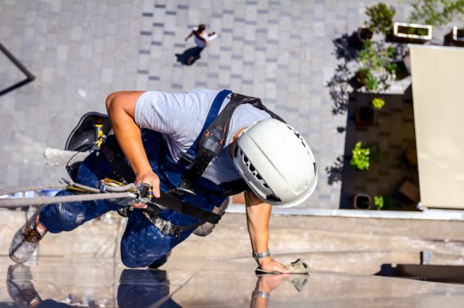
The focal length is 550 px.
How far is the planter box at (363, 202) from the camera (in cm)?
745.3
